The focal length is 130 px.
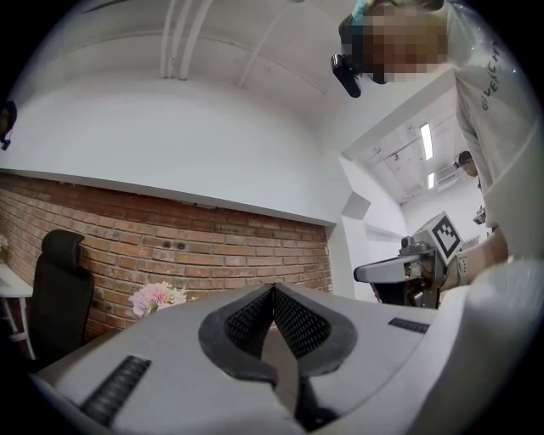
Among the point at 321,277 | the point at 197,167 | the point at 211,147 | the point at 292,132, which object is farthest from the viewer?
the point at 292,132

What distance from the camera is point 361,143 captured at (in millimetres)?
1055

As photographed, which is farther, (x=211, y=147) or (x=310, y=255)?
(x=310, y=255)

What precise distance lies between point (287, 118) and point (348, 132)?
2.473ft

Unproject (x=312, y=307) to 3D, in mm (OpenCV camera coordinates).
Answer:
(22, 52, 62)

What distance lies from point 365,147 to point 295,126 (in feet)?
2.79

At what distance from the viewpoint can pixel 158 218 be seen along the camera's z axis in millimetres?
535

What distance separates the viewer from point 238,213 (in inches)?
30.68

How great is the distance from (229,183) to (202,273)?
1.634ft

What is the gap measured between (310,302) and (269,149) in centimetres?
105.6

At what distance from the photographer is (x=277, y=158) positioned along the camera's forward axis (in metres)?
0.94

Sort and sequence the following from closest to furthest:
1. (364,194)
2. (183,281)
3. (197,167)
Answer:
1. (183,281)
2. (197,167)
3. (364,194)

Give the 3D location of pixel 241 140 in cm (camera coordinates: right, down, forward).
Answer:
(-23.5, -56.0, 83.1)

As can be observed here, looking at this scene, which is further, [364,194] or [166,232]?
[364,194]

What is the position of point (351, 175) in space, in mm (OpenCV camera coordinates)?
(711, -387, 1040)

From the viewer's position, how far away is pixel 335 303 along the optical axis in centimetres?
6.0

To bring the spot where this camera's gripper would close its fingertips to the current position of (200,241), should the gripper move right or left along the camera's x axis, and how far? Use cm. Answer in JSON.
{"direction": "left", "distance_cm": 39.9}

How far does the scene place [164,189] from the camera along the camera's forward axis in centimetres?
49.2

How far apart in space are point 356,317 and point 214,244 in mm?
709

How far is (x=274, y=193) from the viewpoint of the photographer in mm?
803

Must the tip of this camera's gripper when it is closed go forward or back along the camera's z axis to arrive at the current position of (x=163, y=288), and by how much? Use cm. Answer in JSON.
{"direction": "forward", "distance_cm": 10.5}

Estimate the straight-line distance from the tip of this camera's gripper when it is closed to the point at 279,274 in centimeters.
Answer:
72.5

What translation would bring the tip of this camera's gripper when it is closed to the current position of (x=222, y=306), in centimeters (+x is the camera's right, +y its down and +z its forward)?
(-3.7, -0.3, -4.9)

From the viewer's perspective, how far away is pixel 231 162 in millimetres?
720

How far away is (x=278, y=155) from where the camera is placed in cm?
96.8

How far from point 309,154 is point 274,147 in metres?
0.46

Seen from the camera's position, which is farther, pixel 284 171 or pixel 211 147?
pixel 284 171
